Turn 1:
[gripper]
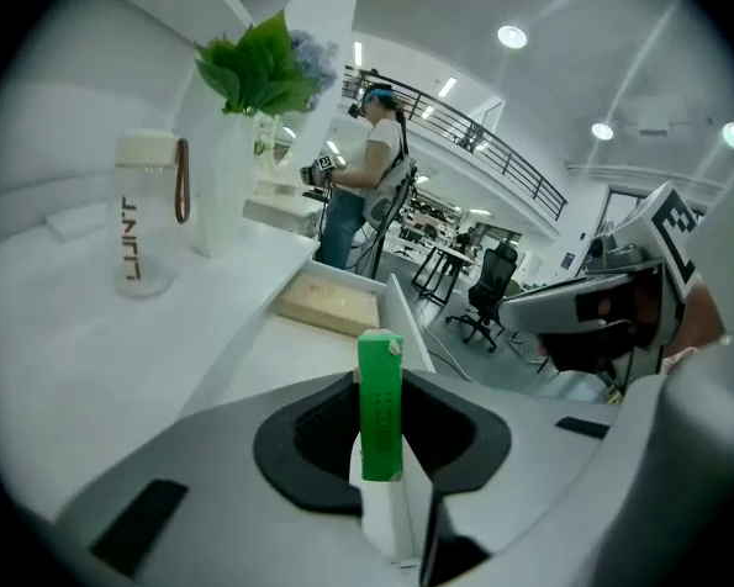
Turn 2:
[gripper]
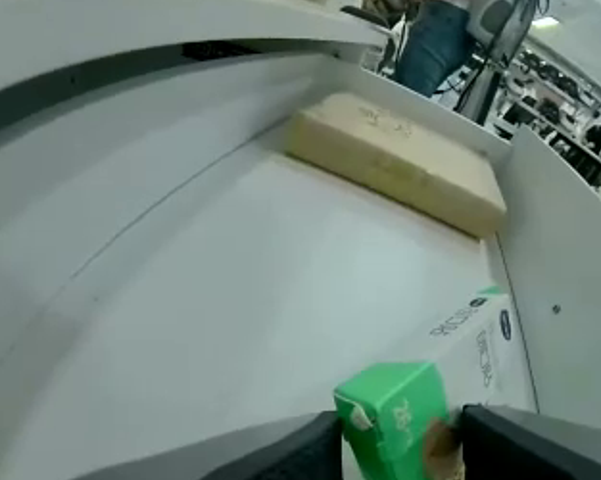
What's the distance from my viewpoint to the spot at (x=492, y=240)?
25.4 centimetres.
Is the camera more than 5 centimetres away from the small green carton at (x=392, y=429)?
Yep.
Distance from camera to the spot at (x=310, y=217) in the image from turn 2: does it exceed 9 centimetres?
Yep.
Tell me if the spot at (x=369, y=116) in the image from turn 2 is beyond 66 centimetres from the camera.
Nope.
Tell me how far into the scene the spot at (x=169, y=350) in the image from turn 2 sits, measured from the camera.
12.9 centimetres.
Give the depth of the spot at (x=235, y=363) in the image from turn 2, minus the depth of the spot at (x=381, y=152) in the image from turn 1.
-59.8 centimetres.
